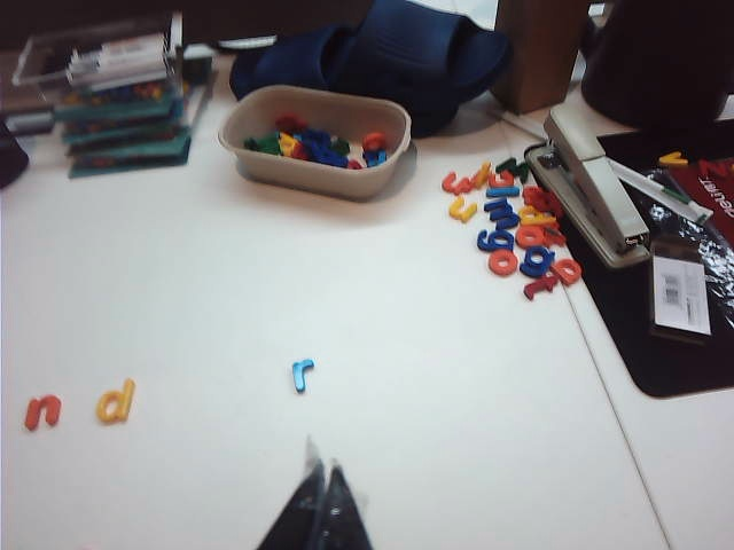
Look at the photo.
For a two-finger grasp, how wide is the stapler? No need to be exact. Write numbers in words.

Five centimetres

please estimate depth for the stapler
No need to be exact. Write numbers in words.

Forty-seven centimetres

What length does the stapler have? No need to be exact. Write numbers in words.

Fifteen centimetres

